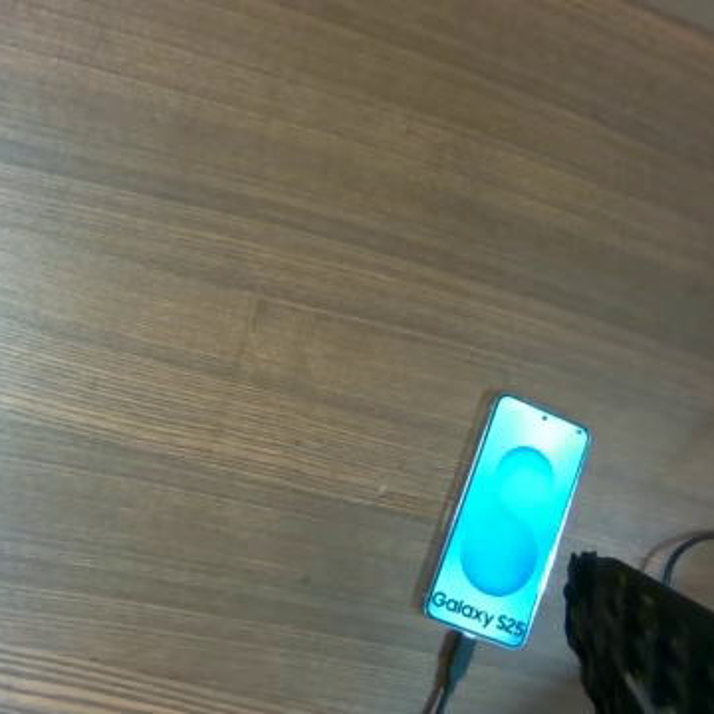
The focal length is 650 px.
The distance separating the turquoise-screened smartphone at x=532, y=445 from the fingertips is 0.351 metres.
